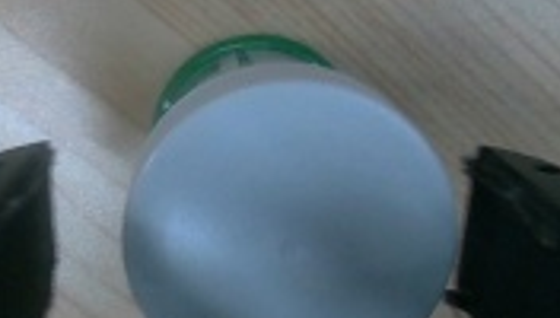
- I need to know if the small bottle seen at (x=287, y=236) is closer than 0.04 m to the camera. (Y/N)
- N.
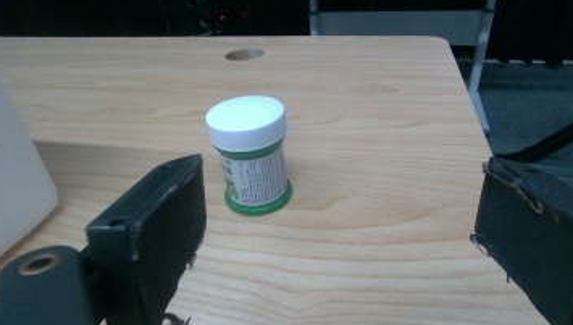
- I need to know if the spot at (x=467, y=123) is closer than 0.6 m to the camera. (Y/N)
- Y.
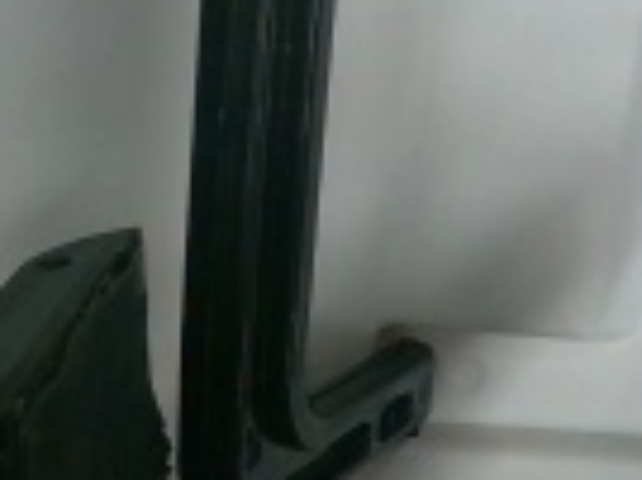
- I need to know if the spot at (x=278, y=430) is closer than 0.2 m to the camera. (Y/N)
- Y.
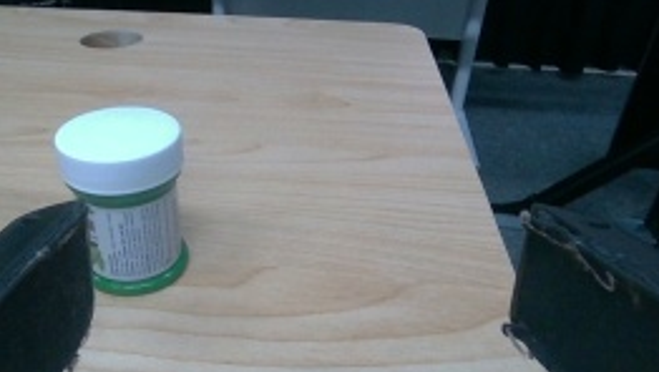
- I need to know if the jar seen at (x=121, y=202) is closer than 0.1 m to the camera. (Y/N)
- N.
